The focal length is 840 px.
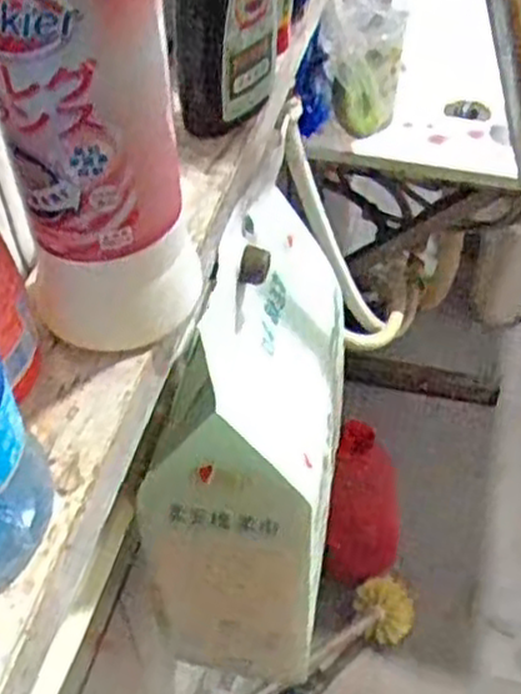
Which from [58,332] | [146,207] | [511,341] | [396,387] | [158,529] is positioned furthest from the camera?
[511,341]

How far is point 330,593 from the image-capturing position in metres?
1.199

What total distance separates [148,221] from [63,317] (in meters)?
0.067

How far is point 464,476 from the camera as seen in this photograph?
4.094 feet

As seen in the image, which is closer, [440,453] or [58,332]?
[58,332]

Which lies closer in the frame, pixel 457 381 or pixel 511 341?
pixel 457 381

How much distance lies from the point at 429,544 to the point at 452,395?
0.742ft

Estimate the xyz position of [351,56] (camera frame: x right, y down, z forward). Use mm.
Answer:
(77, -244, 689)

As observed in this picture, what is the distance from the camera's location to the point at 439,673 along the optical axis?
1220 mm

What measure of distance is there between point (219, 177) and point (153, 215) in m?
0.119

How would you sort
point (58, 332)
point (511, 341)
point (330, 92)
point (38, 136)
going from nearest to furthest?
1. point (38, 136)
2. point (58, 332)
3. point (330, 92)
4. point (511, 341)

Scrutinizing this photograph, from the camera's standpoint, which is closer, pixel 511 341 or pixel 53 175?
pixel 53 175

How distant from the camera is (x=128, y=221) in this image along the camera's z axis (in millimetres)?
299

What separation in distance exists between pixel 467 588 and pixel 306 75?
87.7cm

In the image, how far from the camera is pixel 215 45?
1.279 feet

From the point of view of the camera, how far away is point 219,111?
1.375 feet

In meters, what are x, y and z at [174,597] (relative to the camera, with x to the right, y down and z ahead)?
(-0.055, 0.158, 0.544)

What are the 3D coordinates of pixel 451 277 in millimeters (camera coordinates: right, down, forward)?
(359, -131, 1569)

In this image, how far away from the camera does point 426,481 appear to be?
124.4 centimetres

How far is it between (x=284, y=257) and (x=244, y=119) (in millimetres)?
114

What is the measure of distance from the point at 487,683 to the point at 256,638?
0.783 meters

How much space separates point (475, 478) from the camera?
1252 mm

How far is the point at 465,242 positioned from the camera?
4.820ft
